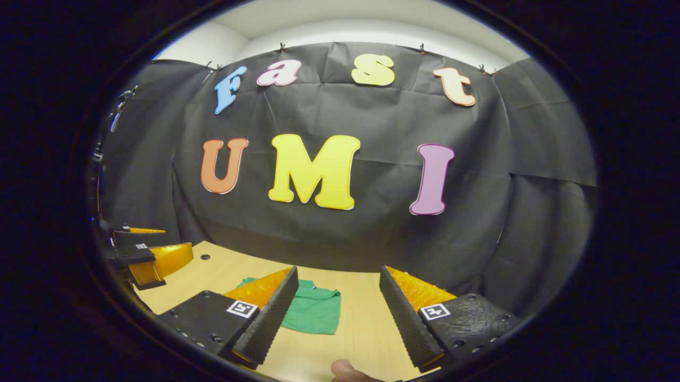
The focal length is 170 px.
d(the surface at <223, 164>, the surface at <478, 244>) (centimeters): 127.5
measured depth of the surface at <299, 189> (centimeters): 65.2
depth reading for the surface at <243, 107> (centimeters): 61.4
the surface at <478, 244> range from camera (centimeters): 55.2
